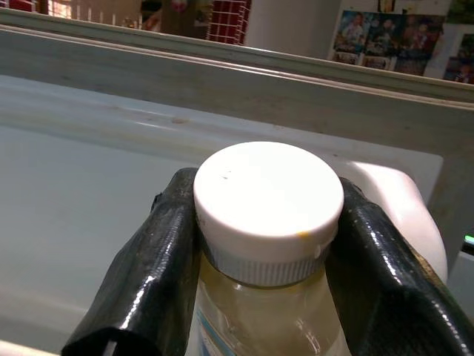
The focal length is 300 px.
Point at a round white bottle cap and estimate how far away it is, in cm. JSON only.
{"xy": [269, 198], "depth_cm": 6.8}
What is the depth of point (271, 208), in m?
0.066
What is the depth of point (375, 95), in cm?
13.3
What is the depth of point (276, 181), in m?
0.072
